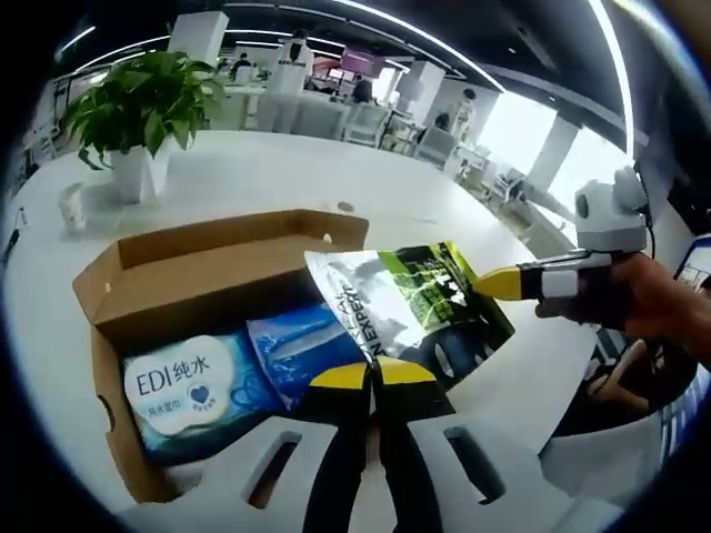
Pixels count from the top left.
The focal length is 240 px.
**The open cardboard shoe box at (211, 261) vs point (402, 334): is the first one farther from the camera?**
Yes.

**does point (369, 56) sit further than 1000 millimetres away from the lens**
Yes.

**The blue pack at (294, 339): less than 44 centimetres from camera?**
Yes.

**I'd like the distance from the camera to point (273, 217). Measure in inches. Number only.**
13.1

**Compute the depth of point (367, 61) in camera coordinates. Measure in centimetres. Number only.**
240.2

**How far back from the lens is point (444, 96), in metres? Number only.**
4.944

